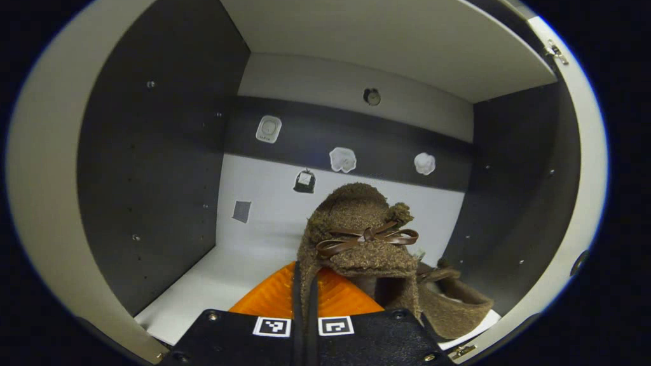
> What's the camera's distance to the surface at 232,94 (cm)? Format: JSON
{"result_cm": 27.2}
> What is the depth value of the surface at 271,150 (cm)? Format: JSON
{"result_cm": 30.8}
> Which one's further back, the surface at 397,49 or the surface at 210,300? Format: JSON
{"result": "surface at 397,49"}
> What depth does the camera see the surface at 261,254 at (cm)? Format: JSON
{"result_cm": 34.2}
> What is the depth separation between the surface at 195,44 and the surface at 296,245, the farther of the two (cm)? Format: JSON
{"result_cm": 21.2}
